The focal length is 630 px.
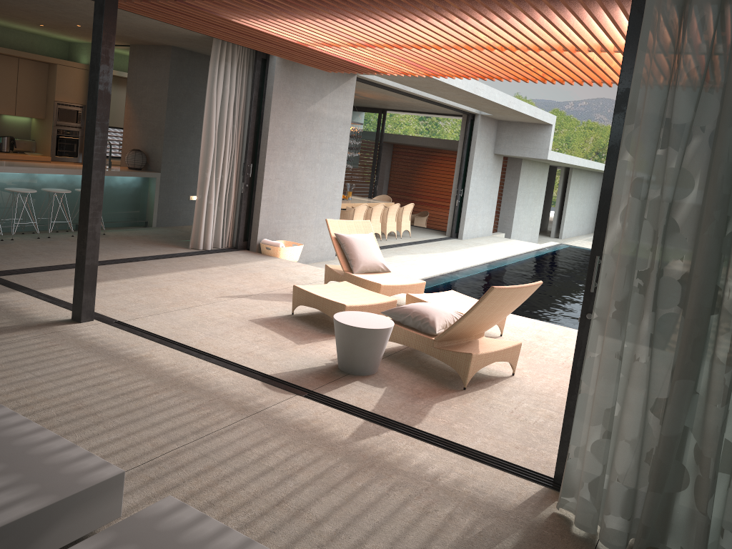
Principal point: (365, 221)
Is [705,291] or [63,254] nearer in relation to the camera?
[705,291]

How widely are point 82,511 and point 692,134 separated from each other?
2.98 meters

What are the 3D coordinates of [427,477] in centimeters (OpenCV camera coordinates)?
(32, 135, 333)

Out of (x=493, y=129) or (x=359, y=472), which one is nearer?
(x=359, y=472)

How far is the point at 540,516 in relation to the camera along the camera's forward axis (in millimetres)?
3092

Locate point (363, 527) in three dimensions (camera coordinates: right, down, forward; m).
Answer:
(-0.01, 1.37, 2.82)

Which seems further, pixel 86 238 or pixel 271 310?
pixel 271 310

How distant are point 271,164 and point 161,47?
9.49 ft

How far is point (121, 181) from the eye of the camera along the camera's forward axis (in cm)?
992

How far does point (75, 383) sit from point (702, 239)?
3.62 metres

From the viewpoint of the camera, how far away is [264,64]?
9.20m

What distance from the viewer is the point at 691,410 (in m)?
2.84

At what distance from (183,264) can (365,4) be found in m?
4.41

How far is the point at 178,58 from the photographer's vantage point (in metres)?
10.3

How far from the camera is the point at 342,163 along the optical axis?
11008 millimetres

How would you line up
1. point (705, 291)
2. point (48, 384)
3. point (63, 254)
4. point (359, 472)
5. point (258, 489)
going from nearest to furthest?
1. point (705, 291)
2. point (258, 489)
3. point (359, 472)
4. point (48, 384)
5. point (63, 254)

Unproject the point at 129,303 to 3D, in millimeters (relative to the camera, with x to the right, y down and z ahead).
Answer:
(-2223, 769, 5925)

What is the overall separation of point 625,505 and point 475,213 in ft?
47.1

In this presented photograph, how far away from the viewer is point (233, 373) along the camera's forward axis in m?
4.45

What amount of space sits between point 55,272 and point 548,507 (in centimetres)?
559

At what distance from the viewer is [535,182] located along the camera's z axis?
21.5 meters

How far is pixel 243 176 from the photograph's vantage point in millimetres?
9220

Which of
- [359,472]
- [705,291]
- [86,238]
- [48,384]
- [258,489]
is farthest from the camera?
[86,238]
